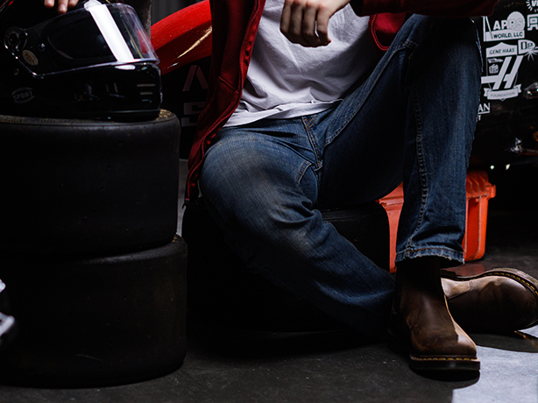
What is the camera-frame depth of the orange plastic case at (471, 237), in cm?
313.9
